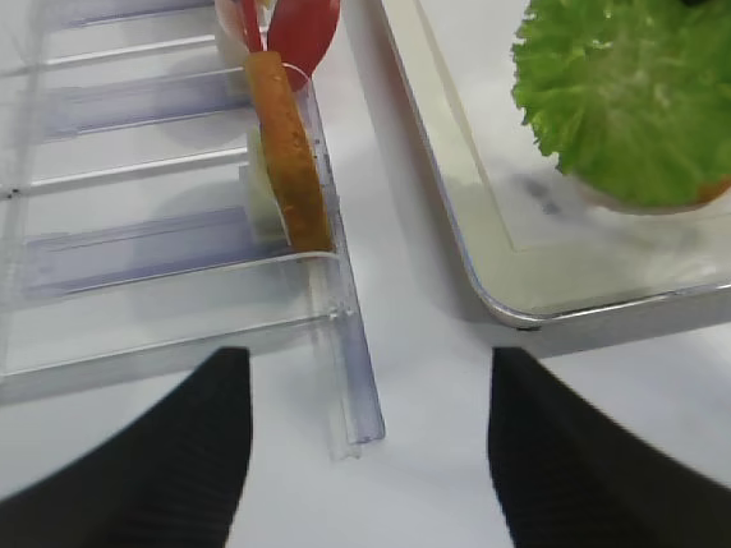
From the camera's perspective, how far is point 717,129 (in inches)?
9.83

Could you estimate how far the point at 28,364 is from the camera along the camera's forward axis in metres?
0.30

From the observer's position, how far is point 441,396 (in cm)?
29.6

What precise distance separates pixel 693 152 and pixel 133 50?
338mm

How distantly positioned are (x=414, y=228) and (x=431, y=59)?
0.12 meters

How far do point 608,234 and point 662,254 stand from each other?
0.089 feet

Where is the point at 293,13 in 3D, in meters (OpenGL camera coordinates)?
(-0.039, 0.139, -0.331)

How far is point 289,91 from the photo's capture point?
25.7 cm

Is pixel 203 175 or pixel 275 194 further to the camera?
pixel 203 175

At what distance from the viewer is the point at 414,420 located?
0.29 meters

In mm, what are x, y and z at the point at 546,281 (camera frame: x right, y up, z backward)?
(90, -4, -312)

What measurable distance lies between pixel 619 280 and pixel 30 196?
0.32 metres

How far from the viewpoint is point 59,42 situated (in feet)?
1.36

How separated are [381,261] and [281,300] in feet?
0.18

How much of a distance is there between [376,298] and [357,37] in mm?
192

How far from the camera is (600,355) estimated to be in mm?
305

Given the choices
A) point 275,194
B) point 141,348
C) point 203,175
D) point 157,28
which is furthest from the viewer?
point 157,28

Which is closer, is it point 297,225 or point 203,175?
point 297,225

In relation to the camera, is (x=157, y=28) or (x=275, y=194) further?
(x=157, y=28)

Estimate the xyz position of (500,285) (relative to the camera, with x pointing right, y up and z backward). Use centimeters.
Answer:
(6.6, -0.6, -30.7)

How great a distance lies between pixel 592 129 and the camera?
0.882 feet

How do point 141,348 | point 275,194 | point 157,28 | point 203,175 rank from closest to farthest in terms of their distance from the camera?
point 275,194, point 141,348, point 203,175, point 157,28

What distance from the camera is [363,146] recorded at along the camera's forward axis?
0.37 metres
